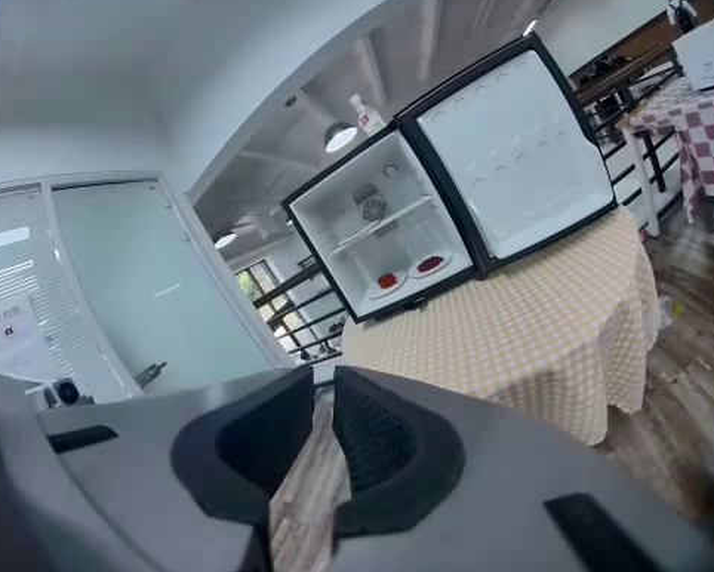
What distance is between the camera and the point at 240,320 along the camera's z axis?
5.356 ft

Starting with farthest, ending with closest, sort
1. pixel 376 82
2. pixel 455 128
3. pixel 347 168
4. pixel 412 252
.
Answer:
pixel 376 82, pixel 412 252, pixel 347 168, pixel 455 128

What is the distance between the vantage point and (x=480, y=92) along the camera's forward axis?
375 millimetres

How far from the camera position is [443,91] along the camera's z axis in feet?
1.30

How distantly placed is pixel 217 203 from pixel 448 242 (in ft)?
12.12

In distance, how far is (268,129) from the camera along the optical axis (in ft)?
9.12

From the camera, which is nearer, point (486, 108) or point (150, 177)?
point (486, 108)

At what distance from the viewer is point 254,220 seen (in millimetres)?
3737

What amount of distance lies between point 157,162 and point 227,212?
6.361ft

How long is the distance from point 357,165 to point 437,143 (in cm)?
24.1

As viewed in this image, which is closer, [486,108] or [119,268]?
[486,108]

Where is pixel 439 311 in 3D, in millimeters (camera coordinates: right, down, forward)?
(229, 73, 616)

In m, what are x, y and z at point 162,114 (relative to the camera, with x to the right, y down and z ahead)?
(-1.844, -1.655, 1.304)

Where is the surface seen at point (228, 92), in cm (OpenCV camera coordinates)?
(-93.5, -147.5, 116.6)

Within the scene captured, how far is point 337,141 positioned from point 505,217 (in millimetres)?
2870

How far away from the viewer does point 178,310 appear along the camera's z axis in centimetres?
126.2

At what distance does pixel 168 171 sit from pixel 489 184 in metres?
2.35

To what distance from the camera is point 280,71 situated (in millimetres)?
1065

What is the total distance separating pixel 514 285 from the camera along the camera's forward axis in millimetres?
497

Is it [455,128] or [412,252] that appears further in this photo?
[412,252]

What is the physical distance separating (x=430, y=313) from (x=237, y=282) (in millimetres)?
1563

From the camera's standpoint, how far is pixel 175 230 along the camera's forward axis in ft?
4.59

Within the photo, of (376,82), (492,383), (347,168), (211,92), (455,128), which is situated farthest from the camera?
(376,82)
